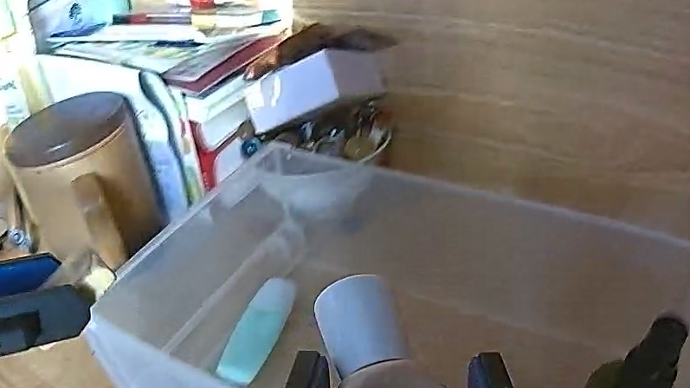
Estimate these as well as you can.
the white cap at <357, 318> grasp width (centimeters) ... 1.9
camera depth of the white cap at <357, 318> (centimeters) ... 12.6
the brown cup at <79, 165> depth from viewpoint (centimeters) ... 27.6
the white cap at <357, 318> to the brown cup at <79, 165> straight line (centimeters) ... 24.0
